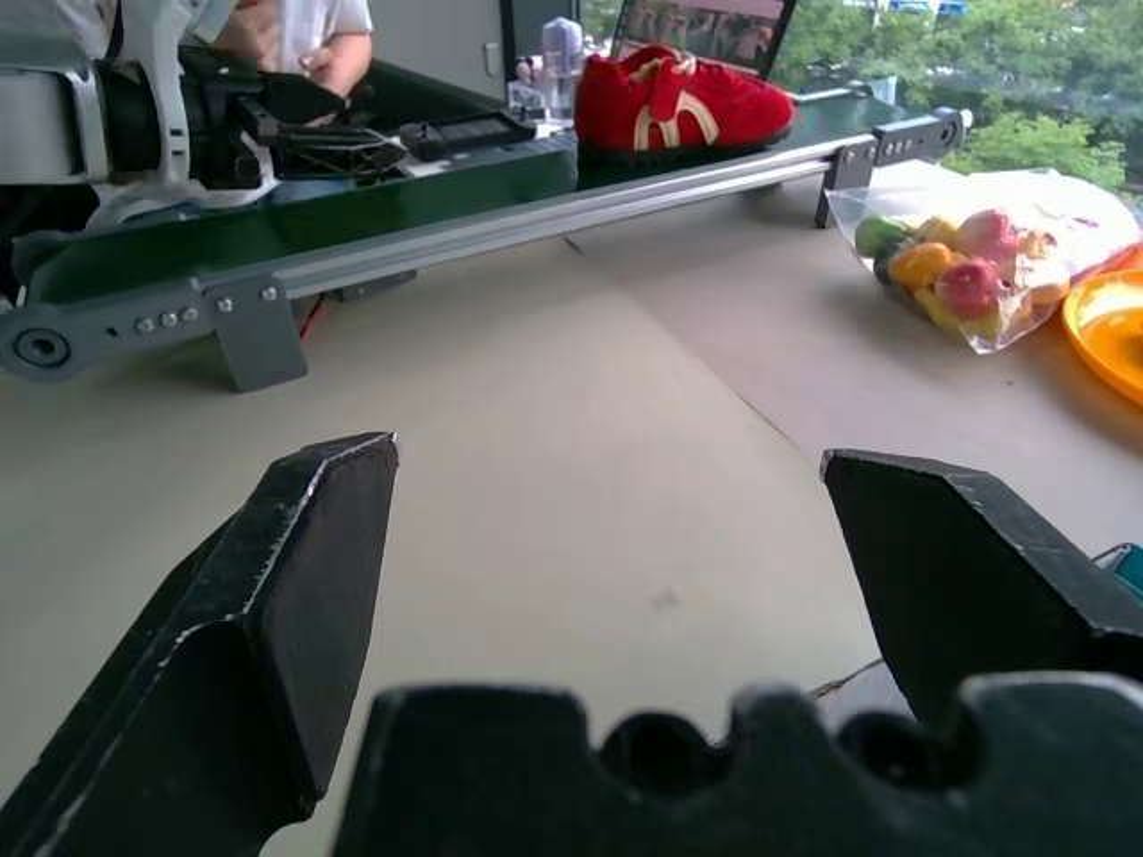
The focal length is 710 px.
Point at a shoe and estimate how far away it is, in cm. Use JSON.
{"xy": [661, 106], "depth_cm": 49.7}
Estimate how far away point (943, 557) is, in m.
0.076
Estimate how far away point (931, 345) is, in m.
0.438
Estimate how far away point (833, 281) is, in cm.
50.9
